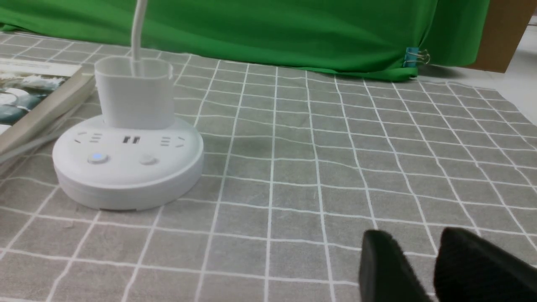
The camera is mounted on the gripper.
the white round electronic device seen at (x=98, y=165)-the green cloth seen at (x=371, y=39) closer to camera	the white round electronic device
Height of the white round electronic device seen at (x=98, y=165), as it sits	32 millimetres
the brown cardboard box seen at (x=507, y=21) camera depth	721 millimetres
